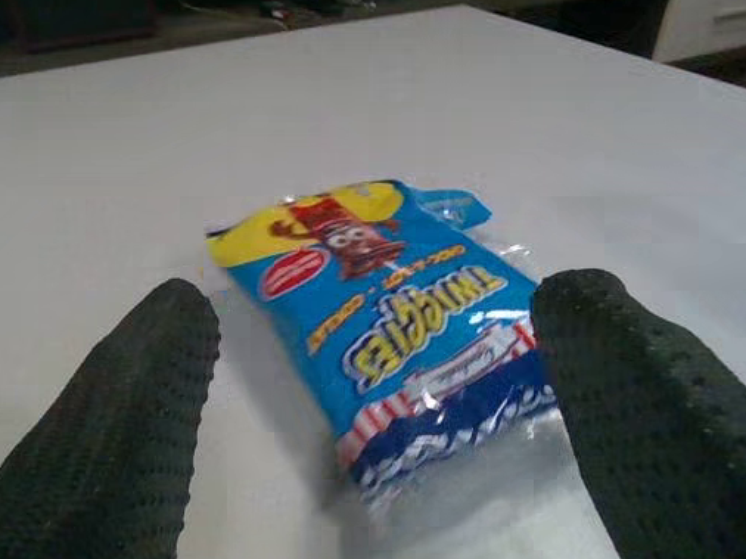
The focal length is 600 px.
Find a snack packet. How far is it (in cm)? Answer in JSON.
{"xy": [403, 322], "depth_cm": 20.5}
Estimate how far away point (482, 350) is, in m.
0.195
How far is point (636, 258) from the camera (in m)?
0.298
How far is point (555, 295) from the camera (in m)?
0.095
